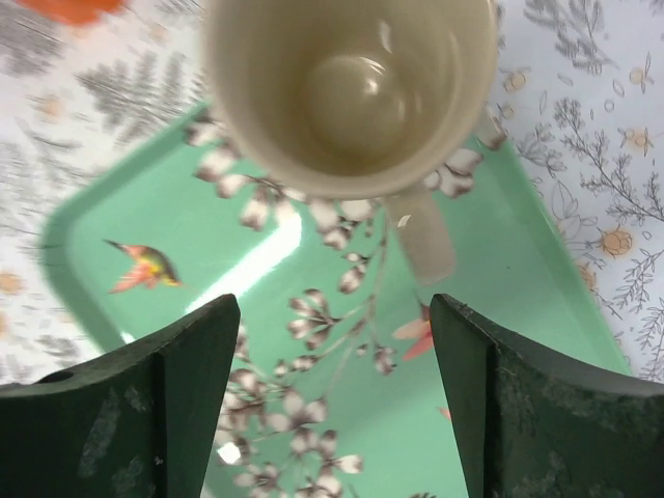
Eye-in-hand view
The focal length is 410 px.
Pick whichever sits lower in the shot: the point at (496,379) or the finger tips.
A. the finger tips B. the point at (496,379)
B.
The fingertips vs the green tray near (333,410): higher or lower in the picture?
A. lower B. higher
B.
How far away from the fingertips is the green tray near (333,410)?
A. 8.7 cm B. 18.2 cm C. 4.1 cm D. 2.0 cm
B.
